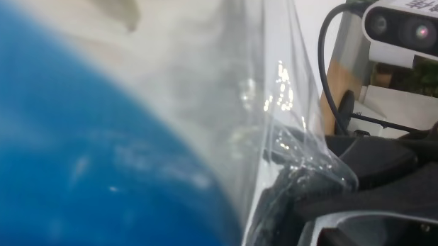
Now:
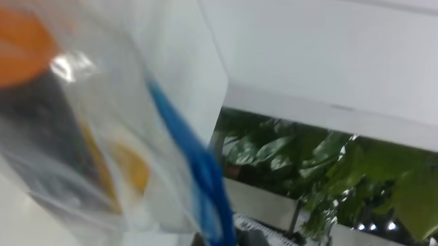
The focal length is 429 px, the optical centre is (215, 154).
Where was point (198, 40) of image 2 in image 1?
out of view
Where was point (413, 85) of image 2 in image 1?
out of view
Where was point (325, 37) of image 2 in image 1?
out of view
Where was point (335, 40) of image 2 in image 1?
out of view
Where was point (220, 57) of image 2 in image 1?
out of view
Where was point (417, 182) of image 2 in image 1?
out of view
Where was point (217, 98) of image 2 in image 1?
out of view
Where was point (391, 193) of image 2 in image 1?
out of view
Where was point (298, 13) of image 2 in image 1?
out of view
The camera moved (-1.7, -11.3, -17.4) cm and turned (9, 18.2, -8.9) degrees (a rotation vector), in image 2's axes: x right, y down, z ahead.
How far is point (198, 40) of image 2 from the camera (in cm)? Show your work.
In image 1: out of view, so can't triangulate
Depth ~ 58.9 cm
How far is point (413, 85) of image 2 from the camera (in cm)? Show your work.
In image 1: out of view, so can't triangulate
Depth ~ 69.8 cm
